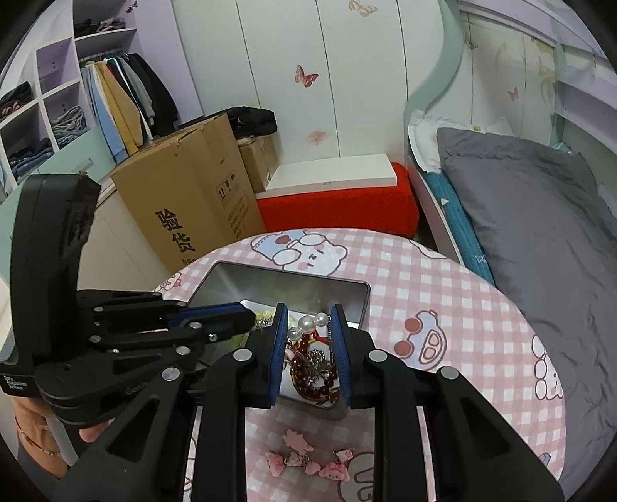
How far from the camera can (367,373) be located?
0.070 m

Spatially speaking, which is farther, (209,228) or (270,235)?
(209,228)

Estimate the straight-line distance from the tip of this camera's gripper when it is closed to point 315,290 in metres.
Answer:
0.063

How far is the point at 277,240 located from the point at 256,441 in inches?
9.57

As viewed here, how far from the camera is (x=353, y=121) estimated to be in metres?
1.114

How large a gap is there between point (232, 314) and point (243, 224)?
83.4 cm

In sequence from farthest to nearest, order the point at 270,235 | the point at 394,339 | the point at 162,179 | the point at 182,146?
the point at 162,179
the point at 182,146
the point at 270,235
the point at 394,339

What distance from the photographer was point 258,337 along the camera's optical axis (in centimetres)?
9.2

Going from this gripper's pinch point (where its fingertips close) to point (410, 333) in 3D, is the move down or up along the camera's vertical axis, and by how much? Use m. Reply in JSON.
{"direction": "down", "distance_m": 0.037}

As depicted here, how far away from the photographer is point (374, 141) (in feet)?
3.862

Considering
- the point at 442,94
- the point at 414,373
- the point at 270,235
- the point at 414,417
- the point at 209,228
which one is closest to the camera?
the point at 414,417

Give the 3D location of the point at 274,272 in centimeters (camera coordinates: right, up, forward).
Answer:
(-2.7, -1.7, 19.3)

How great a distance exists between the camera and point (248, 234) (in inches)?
38.98

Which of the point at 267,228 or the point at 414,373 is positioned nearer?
the point at 414,373

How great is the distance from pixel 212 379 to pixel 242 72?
4.477 feet

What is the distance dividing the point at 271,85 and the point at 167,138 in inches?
24.54

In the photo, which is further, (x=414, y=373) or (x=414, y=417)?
(x=414, y=373)

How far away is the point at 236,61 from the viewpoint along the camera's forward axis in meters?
0.912

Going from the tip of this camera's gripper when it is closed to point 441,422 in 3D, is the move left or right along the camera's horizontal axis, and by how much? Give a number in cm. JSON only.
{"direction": "right", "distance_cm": 3.9}

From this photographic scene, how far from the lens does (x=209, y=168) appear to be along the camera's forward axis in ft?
2.337

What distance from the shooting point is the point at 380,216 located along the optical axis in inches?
42.62

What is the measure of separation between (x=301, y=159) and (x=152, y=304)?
1305mm

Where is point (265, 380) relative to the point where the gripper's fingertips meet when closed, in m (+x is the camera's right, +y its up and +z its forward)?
(-0.015, -0.005, -0.060)

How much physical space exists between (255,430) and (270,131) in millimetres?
1169

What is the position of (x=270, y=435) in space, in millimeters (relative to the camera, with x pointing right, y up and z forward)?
(-30, -149, 151)

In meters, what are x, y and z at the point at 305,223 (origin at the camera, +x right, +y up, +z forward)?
(-0.010, 0.141, 1.162)

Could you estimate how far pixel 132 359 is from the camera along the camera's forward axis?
0.245ft
